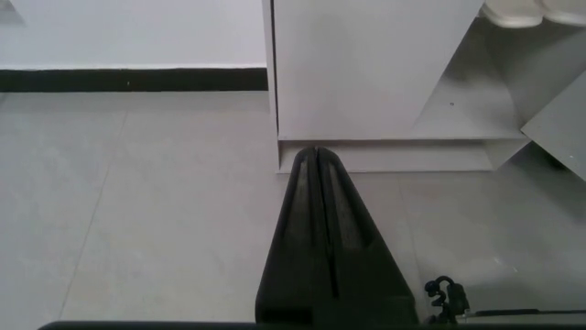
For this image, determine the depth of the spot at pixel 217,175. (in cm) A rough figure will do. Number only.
72
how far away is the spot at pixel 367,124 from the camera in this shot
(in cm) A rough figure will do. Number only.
57
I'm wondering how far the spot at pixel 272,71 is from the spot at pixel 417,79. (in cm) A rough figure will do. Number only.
23
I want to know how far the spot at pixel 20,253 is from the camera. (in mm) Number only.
616
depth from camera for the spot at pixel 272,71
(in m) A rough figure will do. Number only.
0.44
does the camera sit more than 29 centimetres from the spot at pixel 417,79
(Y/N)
Y
